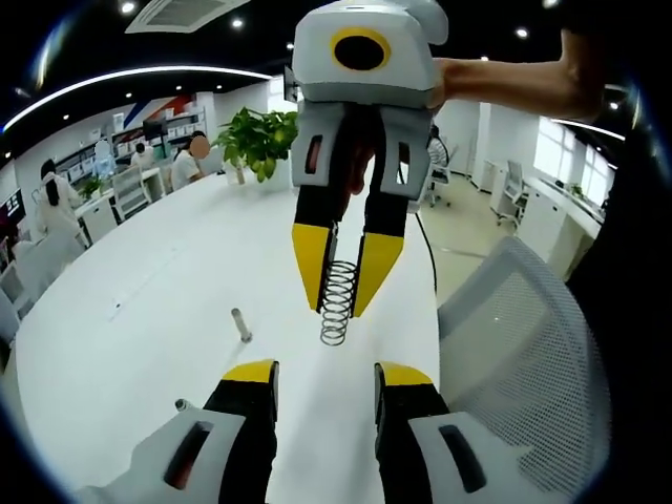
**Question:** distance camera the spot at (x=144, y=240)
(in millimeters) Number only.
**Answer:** 521

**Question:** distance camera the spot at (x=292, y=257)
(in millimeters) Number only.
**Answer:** 439

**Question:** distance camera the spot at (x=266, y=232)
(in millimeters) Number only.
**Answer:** 528

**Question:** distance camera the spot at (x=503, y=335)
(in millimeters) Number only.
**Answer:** 208

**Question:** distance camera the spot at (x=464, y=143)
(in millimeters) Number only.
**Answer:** 3974

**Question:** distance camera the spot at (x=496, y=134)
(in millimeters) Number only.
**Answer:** 2842

